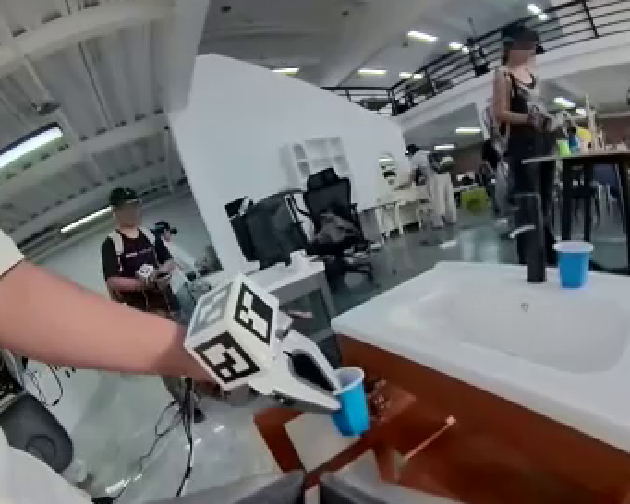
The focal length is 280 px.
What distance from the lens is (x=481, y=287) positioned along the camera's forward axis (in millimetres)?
572

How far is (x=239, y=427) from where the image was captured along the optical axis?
142.9cm

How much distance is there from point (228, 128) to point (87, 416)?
12.374ft

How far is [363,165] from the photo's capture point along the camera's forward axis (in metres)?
4.73

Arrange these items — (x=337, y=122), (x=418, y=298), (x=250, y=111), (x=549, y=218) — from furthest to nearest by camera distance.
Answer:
1. (x=337, y=122)
2. (x=250, y=111)
3. (x=549, y=218)
4. (x=418, y=298)

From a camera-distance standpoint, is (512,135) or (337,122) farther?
(337,122)

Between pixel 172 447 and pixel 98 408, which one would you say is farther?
pixel 98 408

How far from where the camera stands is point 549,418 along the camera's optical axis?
8.24 inches

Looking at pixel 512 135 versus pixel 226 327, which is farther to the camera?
pixel 512 135

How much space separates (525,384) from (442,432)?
0.45 m

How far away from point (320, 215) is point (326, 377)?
8.605 feet

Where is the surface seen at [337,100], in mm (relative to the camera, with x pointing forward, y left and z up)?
(4633, -353, 2524)

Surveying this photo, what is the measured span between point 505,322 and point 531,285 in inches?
3.73

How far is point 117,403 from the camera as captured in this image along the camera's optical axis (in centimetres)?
219.9

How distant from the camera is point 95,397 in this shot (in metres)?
2.48

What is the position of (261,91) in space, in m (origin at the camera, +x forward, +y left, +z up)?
(3.936, 0.738, 2.314)

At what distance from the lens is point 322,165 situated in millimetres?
4325

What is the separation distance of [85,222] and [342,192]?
4.32m

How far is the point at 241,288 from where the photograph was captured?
26.6 centimetres

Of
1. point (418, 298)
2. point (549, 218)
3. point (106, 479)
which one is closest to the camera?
point (418, 298)

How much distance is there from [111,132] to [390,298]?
377.6 cm

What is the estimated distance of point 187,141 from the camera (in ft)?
9.80

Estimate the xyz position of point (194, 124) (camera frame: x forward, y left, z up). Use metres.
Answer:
(3.039, 1.304, 1.471)
